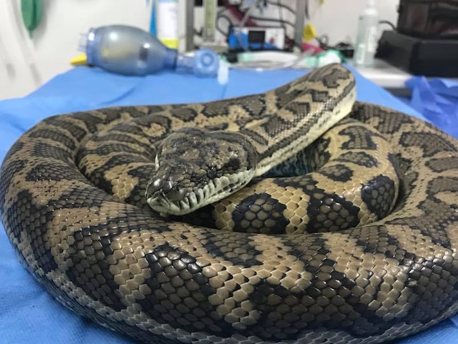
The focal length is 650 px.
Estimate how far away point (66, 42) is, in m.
1.852
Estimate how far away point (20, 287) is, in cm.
85.7
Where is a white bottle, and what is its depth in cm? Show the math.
Location: (366, 36)
Opposite edges: (363, 66), (372, 0)
Apparent span = √((372 - 363)² + (66 - 0)²) = 67 px
Actual span ≈ 18.0 cm
Distance = focal length · actual span / apparent span = 650 · 18.0 / 67 = 174.6 cm
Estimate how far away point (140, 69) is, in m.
1.613
